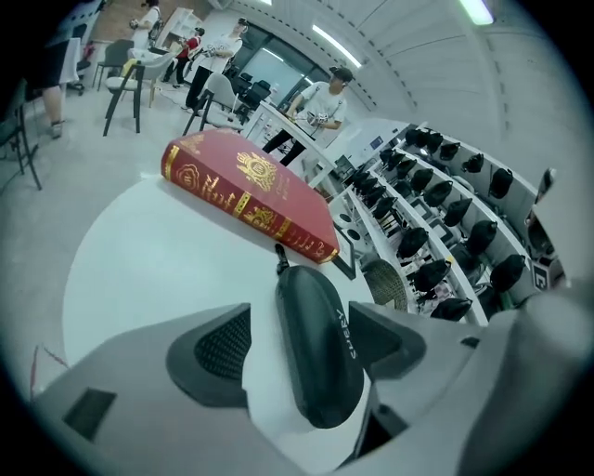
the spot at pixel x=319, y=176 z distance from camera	124.2 cm
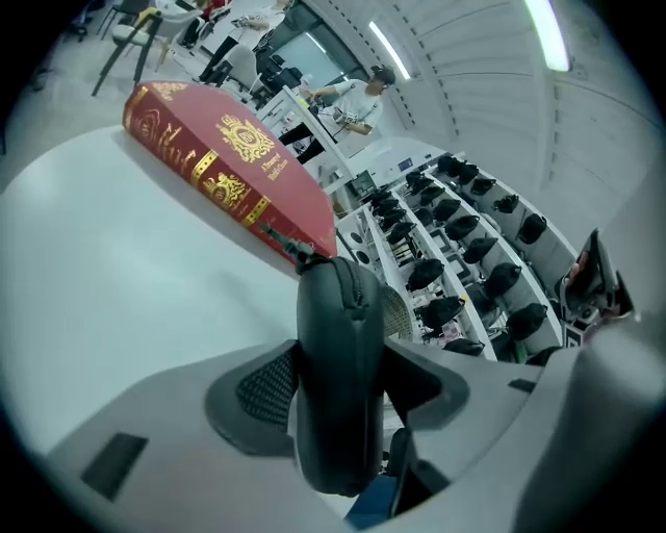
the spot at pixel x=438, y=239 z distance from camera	125.8 cm
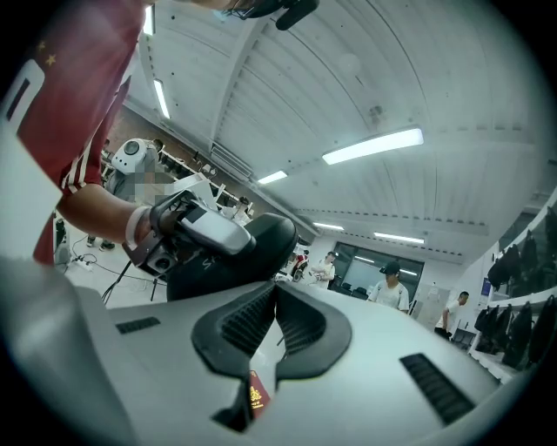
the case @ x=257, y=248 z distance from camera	10.4 cm
